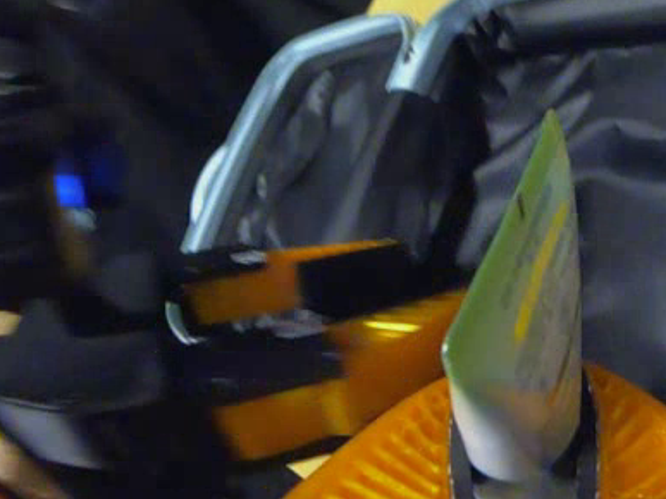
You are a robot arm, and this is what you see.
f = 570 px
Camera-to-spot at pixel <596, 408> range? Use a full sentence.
The distance between the camera and the spot at pixel <596, 408> comes out to 109 mm.
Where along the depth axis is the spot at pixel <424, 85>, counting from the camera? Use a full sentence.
In camera coordinates, the spot at pixel <424, 85> has a depth of 333 mm.
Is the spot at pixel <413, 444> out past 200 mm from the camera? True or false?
false
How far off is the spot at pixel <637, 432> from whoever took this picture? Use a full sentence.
The spot at pixel <637, 432> sits 97 mm from the camera.
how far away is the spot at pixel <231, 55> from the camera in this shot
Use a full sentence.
From the viewpoint of this photo, the spot at pixel <231, 55> is 665 mm away.
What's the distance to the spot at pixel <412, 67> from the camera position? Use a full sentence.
Seen from the camera, the spot at pixel <412, 67> lies at a depth of 337 mm.
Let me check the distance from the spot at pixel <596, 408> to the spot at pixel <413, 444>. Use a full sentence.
The vector from the spot at pixel <596, 408> to the spot at pixel <413, 444> has a length of 41 mm.
